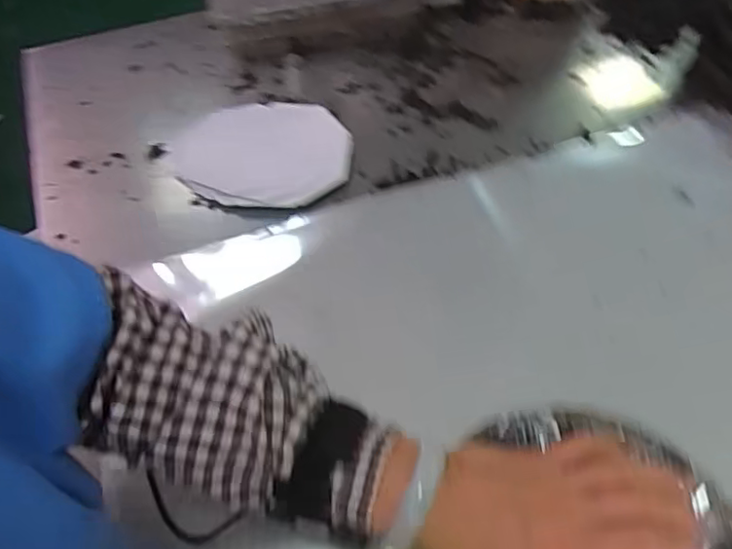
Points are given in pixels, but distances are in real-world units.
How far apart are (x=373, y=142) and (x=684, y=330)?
0.37m

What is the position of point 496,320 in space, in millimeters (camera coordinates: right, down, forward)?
(137, 48, 637)

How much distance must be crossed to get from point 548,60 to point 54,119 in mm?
635

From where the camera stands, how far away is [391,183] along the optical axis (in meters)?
0.66

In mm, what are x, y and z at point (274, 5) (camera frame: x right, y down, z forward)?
(-116, -341, 771)

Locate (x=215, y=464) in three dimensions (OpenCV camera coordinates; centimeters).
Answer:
(-8.8, 11.1, 35.5)

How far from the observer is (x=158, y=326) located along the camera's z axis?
0.37m

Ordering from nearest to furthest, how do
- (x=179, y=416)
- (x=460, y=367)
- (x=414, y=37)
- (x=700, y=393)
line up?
(x=179, y=416) → (x=700, y=393) → (x=460, y=367) → (x=414, y=37)

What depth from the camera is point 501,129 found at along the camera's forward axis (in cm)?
70.7

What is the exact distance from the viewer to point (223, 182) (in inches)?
25.79

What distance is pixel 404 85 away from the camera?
0.77 m

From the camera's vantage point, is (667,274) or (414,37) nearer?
(667,274)

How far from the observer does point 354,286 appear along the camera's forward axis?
0.66m

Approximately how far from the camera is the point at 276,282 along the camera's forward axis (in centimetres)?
65.3

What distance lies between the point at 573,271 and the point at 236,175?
0.36 meters

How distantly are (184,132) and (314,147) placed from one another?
16.1 centimetres

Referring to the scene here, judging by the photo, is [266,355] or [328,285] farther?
[328,285]

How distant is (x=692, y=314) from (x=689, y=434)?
0.11 m

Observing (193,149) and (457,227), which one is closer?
(457,227)

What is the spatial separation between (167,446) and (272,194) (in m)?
0.34

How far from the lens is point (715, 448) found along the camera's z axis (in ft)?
1.79

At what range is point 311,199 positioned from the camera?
25.01 inches

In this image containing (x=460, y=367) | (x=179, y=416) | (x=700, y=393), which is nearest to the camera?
(x=179, y=416)
